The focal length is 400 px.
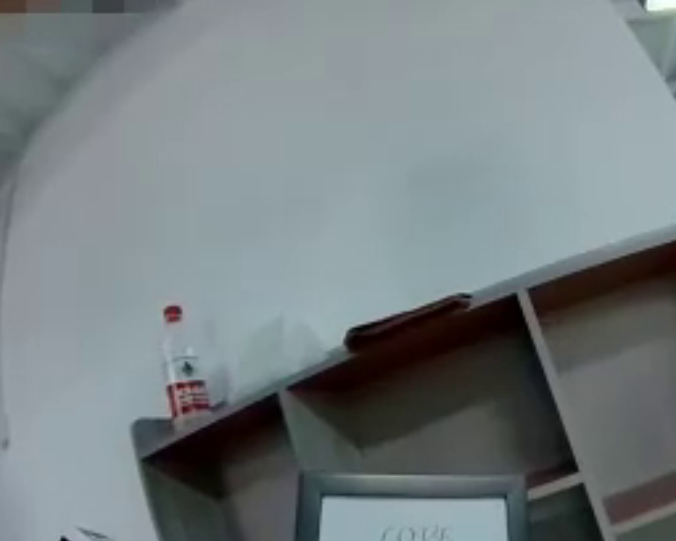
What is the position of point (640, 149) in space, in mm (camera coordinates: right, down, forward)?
(425, -223, 512)

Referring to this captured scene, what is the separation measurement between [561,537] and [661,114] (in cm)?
68.3

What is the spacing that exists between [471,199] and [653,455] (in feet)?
1.53

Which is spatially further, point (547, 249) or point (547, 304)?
point (547, 249)

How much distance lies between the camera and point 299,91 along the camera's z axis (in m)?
0.91

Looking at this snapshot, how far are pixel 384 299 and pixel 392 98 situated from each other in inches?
15.17

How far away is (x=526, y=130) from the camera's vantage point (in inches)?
24.25

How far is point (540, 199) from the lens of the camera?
561 mm

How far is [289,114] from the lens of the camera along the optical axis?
0.90 metres

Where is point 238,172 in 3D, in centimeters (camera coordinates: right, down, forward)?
(-20.2, -19.6, 90.9)

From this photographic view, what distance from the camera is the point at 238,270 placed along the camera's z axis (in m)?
0.81

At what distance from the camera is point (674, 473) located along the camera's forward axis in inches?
12.68

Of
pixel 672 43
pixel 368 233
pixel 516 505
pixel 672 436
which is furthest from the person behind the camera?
pixel 672 43

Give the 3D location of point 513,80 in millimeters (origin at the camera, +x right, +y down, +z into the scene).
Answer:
(266, -347, 667)

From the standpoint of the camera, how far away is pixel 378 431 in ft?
1.86

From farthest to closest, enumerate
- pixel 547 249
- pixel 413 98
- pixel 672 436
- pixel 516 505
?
pixel 413 98 → pixel 547 249 → pixel 672 436 → pixel 516 505

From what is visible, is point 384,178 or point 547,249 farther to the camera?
point 384,178

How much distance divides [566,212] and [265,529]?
69.5 cm

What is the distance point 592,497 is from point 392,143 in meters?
0.64

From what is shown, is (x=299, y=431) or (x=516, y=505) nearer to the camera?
(x=516, y=505)

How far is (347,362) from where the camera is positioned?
0.49 m

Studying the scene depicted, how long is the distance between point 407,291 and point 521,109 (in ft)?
1.17

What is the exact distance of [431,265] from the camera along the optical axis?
0.61 meters
